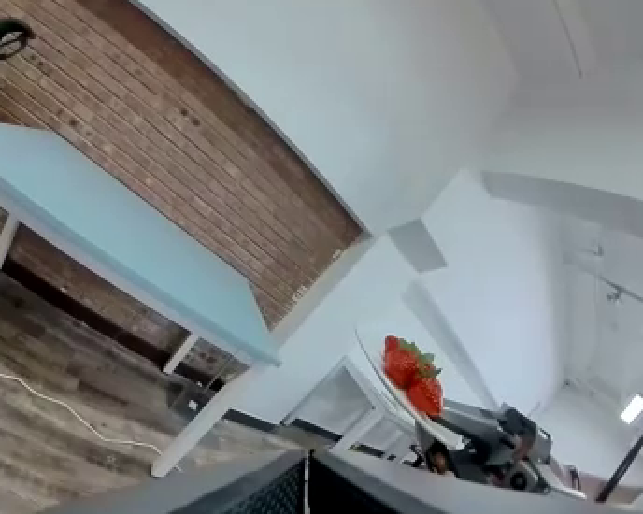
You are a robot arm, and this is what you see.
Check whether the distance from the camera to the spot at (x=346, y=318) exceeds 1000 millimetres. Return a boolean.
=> True
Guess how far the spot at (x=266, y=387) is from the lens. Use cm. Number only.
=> 150.7
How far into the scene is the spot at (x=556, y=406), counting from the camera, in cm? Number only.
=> 423.0
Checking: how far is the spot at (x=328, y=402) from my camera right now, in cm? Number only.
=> 200.8
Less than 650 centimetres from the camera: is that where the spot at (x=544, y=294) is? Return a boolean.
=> True
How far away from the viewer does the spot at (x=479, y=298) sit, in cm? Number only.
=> 219.0
